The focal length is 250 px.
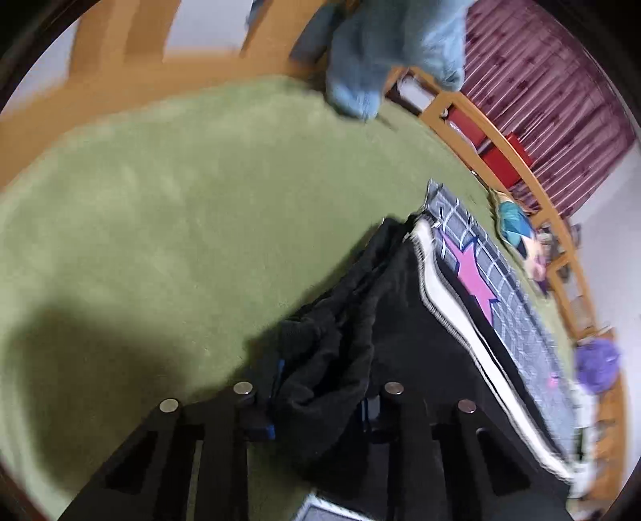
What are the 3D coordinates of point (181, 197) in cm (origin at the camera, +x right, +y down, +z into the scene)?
(-8.5, -5.1, 13.3)

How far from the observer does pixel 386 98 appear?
29.29 inches

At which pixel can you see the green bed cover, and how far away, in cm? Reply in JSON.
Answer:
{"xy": [160, 225], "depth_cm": 11.8}

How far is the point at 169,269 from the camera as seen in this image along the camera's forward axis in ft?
0.363

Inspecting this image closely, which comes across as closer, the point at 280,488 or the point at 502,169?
the point at 280,488

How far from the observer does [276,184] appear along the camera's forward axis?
0.624 feet

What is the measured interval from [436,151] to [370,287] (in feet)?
2.532

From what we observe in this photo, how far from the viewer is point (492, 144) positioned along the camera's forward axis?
1.446 metres

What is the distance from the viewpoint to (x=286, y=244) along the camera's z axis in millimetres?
164

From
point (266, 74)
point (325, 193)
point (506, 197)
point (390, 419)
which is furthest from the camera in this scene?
point (506, 197)

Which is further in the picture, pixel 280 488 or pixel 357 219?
pixel 357 219

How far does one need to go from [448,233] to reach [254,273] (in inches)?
12.43

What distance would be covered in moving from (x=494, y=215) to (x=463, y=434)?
2.914ft

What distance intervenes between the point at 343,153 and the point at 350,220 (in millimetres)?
135

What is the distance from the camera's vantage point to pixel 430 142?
0.695 m

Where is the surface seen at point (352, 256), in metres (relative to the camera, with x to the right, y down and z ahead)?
(0.029, -0.018, 0.193)

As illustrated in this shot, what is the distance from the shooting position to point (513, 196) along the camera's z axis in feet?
5.022

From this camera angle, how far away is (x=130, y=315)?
8.9 cm
